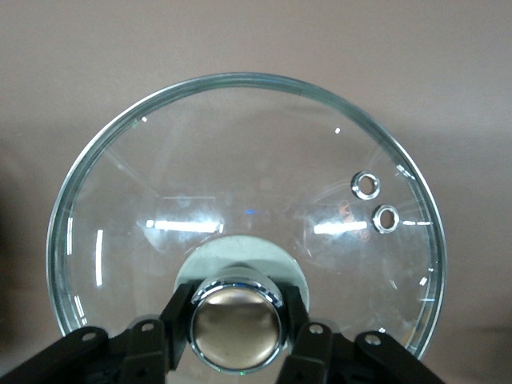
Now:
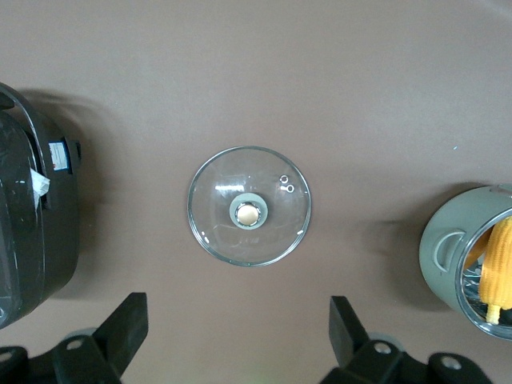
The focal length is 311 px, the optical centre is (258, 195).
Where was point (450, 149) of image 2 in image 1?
out of view
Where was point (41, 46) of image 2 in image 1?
out of view
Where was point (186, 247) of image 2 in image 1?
hidden
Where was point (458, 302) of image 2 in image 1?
out of view
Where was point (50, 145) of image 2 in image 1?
out of view
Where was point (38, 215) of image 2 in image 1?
out of view
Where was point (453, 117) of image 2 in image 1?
out of view
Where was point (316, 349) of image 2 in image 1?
out of view
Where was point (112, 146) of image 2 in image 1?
[19, 202]
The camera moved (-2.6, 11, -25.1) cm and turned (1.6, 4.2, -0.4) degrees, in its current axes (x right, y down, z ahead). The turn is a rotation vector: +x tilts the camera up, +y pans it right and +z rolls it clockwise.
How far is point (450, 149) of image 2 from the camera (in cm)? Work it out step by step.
In image 1: out of view, so can't triangulate
Depth ≈ 58.6 cm
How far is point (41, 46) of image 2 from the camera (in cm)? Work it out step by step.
In image 1: out of view, so can't triangulate
Depth ≈ 55.6 cm
